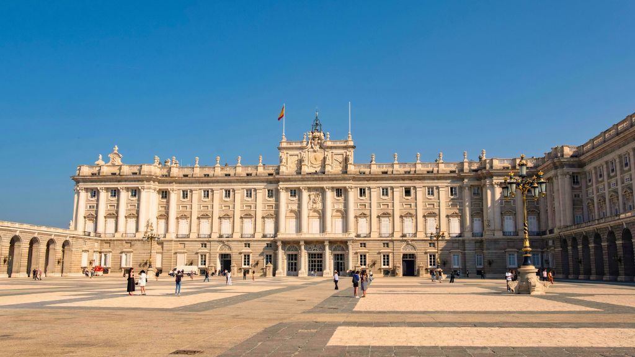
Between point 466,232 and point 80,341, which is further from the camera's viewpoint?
point 466,232

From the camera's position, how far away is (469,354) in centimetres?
1132

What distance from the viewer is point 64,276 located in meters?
68.8

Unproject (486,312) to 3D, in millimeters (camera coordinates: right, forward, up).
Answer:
(6647, 20828, -5257)

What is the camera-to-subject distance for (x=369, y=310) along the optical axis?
21.5 m

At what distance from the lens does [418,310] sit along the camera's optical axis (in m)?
21.6

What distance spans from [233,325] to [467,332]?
704cm

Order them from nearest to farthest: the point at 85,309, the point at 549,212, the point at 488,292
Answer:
the point at 85,309, the point at 488,292, the point at 549,212

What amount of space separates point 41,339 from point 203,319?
5798 millimetres

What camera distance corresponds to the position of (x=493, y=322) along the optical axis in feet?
56.3

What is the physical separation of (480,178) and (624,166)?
21877 mm

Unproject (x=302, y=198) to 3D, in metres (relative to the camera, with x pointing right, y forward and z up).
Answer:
(-2.19, 76.25, -2.90)

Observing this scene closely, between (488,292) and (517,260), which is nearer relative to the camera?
(488,292)

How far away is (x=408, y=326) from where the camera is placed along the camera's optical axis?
53.1ft

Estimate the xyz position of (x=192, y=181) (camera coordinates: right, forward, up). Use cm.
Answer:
(-1856, 7862, -51)

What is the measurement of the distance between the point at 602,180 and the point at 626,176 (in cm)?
598

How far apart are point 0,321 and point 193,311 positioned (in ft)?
21.7

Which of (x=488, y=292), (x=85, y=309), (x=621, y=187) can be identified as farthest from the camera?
(x=621, y=187)

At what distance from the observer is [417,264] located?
2901 inches

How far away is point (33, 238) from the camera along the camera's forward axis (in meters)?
63.4

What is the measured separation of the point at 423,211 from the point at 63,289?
167 feet

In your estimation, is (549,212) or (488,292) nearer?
(488,292)

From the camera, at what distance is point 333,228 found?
75.9m
